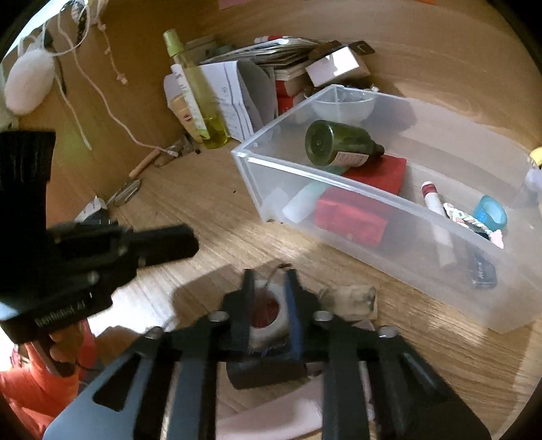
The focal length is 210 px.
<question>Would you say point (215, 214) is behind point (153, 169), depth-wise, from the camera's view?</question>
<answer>no</answer>
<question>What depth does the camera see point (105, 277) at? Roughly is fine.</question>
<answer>77 mm</answer>
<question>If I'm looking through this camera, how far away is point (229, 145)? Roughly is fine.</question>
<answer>318 mm</answer>
